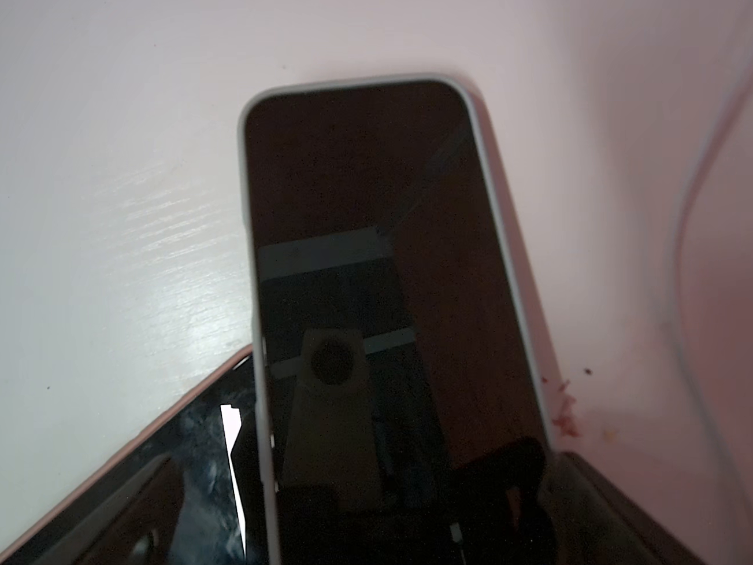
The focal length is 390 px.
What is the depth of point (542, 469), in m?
0.108
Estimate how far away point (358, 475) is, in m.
0.111
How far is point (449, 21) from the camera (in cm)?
14.0
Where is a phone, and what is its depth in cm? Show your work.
Location: (399, 413)
Edges: (254, 355), (529, 338)
Span in the image = sqrt((529 - 254)^2 + (355 - 338)^2) = 276 px
Actual span: about 8.3 cm
Distance = focal length * actual span / span in the image = 390 * 8.3 / 276 = 11.7 cm
